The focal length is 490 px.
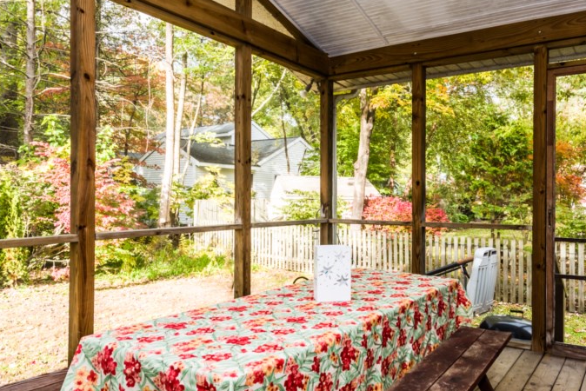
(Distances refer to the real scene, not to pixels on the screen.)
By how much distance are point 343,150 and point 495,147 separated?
56.4 inches

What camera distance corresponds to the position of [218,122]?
14.2ft

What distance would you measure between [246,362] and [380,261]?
3.13 m

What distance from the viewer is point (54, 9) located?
347 cm

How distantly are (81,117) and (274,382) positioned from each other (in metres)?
1.87

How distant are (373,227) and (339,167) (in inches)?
26.6

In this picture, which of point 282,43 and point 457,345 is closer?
point 457,345

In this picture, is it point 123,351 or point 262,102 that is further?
point 262,102

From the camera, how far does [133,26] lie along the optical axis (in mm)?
4052

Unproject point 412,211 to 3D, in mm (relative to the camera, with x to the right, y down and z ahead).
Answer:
(1050, 141, 4185)

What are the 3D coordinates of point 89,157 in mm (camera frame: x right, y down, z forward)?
(-1063, -200, 2705)

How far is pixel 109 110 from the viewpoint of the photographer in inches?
158

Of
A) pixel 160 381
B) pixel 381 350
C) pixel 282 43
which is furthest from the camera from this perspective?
pixel 282 43

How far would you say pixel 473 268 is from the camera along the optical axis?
3867 millimetres

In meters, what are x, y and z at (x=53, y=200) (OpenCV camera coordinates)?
(-1.60, 0.03, 3.47)

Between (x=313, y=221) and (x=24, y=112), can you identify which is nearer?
(x=24, y=112)

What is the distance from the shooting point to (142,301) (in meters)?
4.36

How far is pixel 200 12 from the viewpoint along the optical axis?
3.32 metres

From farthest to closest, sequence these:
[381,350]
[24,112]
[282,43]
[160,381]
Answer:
[282,43], [24,112], [381,350], [160,381]

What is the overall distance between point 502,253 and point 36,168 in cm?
341

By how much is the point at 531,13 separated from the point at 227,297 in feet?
10.9

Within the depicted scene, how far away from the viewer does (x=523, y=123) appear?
12.0 ft

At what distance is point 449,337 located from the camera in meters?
2.63
